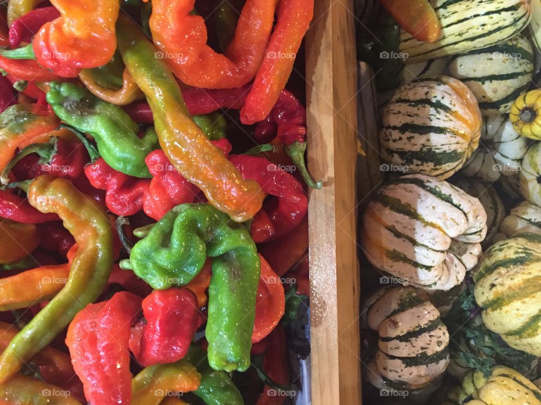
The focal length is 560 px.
[request] whats closer to the camera the striped squash @ (423, 232) or the green chili pepper @ (227, 279)
[reply] the green chili pepper
[request] Who's farther from the camera here, pixel (430, 203) or the red chili pepper @ (195, 102)?
[reply] pixel (430, 203)
[request] Give the depth of the orange chili pepper @ (112, 93) relative to the camera. Give it in inches.
[reply] roughly 14 inches
[request] What depth would a depth sensor at the camera report for the wrinkled red pepper @ (278, 188) in inches?
[reply] roughly 14 inches
[request] Pixel (73, 122) closer than 7 inches to the lens? Reply YES or NO.
[reply] NO
